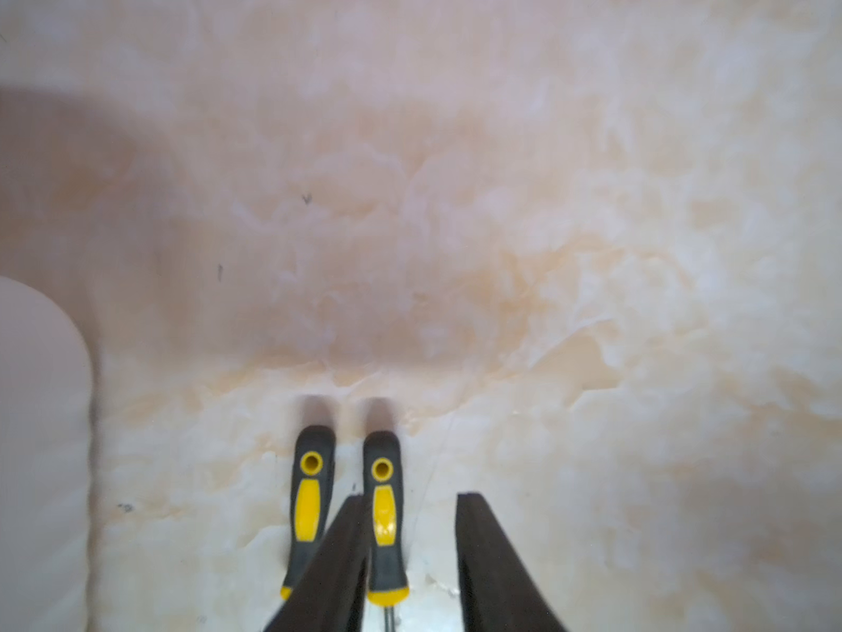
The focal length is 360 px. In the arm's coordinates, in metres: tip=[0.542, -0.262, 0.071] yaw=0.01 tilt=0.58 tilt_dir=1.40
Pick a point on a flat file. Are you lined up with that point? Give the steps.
Flat file: pixel (382, 514)
Spot straight below the gripper: (398, 463)
Error right in the picture ≈ -0.006 m
Error up in the picture ≈ -0.018 m
Picture right, in the arm's axes = (cos(yaw), sin(yaw)) = (cos(0.01), sin(0.01)) = (1.000, 0.010)
Picture up, in the arm's axes = (-sin(yaw), cos(yaw)) = (-0.010, 1.000)
Move = error right × picture right + error up × picture up = -0.006 × (1.000, 0.010) + (-0.018) × (-0.010, 1.000) = (-0.006, -0.018) m
Target = tip + move = (0.542, -0.262) + (-0.006, -0.018) = (0.536, -0.280) m
Distance to move = √((-0.006)² + (-0.018)²) = 0.019 m
Lined up (within 0.02 m)? 0.019 < 0.02, so yes
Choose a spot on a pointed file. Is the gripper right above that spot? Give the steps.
Pointed file: pixel (310, 504)
Spot straight below the gripper: (398, 463)
Error right in the picture ≈ -0.034 m
Error up in the picture ≈ -0.014 m
Picture right, in the arm's axes = (cos(yaw), sin(yaw)) = (cos(0.01), sin(0.01)) = (1.000, 0.010)
Picture up, in the arm's axes = (-sin(yaw), cos(yaw)) = (-0.010, 1.000)
Move = error right × picture right + error up × picture up = -0.034 × (1.000, 0.010) + (-0.014) × (-0.010, 1.000) = (-0.034, -0.014) m
Target = tip + move = (0.542, -0.262) + (-0.034, -0.014) = (0.508, -0.276) m
Distance to move = √((-0.034)² + (-0.014)²) = 0.037 m
Lined up (within 0.02 m)? 0.037 ≥ 0.02, so no
